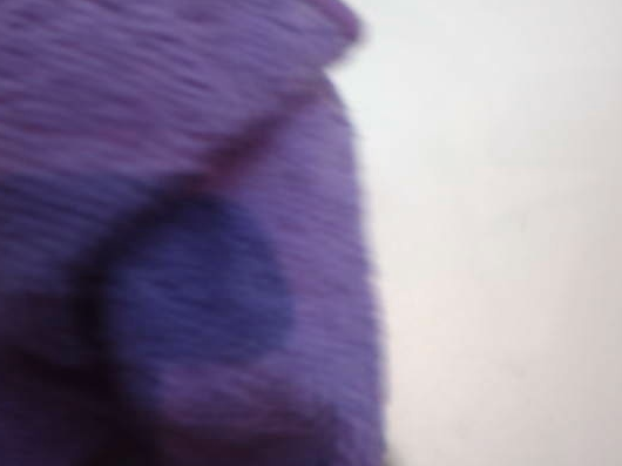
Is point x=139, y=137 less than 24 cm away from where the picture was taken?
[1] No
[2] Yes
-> 2
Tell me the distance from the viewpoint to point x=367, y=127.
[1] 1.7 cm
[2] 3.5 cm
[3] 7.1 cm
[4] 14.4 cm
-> 4
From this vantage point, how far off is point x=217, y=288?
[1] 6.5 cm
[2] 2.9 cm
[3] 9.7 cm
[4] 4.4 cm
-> 3
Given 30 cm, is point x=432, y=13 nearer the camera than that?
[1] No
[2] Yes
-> 2
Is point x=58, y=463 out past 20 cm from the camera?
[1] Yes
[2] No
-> 2
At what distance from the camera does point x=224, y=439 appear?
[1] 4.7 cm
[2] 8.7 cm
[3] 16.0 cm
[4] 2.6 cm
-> 2
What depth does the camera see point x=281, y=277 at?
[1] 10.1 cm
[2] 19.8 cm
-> 1
